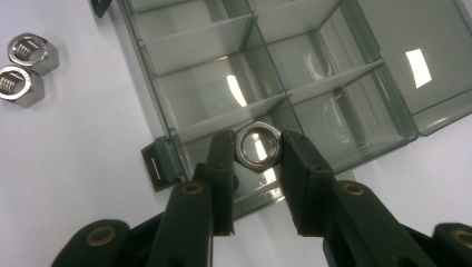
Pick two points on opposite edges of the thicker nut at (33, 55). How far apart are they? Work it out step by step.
Actual size ≈ 1.9 cm
Edges: (28, 67), (41, 38)
Size in the image = √((41 − 28)² + (67 − 38)²) = 32 px
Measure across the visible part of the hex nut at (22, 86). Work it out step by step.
Actual size ≈ 2.2 cm
Edges: (22, 69), (22, 106)
Size in the image = 106 − 69 = 37 px
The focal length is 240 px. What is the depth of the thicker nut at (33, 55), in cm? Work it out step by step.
Depth = focal length × actual size / size in the image = 240 × 1.9 / 32 = 14.2 cm
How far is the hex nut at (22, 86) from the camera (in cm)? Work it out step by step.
Depth = focal length × actual size / size in the image = 240 × 2.2 / 37 = 14.3 cm
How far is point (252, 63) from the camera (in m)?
0.161
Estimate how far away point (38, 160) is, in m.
0.144
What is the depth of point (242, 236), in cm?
15.3
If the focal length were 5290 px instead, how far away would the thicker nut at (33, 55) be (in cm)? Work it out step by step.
Depth = focal length × actual size / size in the image = 5290 × 1.9 / 32 = 314.1 cm
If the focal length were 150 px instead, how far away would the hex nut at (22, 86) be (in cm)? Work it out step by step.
Depth = focal length × actual size / size in the image = 150 × 2.2 / 37 = 8.9 cm
